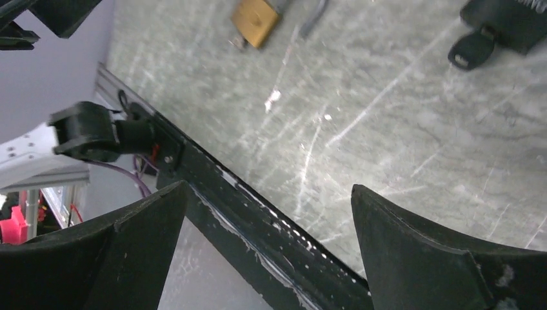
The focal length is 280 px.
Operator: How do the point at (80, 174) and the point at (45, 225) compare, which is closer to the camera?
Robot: The point at (80, 174).
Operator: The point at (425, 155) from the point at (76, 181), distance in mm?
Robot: Around 833 mm.
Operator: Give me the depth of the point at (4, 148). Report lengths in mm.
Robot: Around 405 mm.
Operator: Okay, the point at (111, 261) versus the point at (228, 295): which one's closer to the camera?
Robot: The point at (111, 261).
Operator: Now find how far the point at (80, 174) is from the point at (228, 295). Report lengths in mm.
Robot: Around 572 mm.
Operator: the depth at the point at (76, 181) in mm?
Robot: Around 739 mm.
